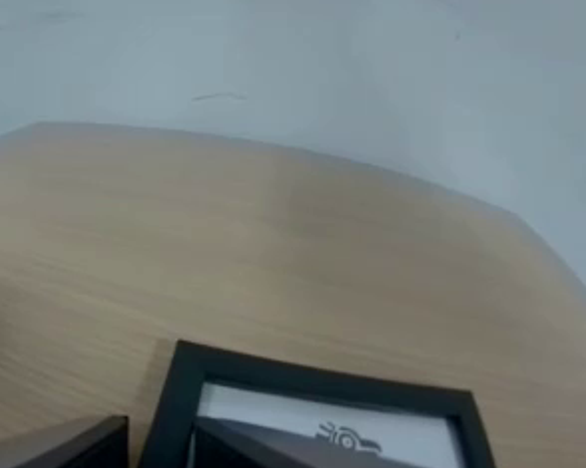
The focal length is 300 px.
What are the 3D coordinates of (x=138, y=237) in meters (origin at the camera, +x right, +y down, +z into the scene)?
(-0.114, 0.001, 0.207)

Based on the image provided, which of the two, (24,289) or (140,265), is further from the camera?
(140,265)

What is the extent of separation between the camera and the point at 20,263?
146 mm

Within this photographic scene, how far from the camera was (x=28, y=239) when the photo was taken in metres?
0.167

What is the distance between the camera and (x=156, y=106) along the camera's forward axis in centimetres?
46.8

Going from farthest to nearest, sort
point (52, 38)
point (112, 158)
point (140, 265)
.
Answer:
1. point (52, 38)
2. point (112, 158)
3. point (140, 265)

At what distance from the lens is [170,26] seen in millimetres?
408

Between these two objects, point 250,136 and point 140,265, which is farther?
point 250,136

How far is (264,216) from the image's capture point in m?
0.283

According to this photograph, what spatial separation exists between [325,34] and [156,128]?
30.9 centimetres

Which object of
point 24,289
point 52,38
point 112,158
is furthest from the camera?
point 52,38

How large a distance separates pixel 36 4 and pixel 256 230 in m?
0.570

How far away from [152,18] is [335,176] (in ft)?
1.204

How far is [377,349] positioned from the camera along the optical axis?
0.182m

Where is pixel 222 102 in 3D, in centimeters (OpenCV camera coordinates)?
(-10.2, -21.6, 47.5)

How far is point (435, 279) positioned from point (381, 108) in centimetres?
31.9

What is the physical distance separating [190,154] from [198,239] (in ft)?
0.689

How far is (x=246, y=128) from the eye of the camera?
1.631 ft

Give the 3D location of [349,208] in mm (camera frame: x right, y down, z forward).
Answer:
(61, -28, 346)

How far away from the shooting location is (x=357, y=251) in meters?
0.272

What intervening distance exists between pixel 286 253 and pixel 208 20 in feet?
1.295

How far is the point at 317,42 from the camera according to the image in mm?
441

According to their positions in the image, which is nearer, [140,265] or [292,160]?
[140,265]
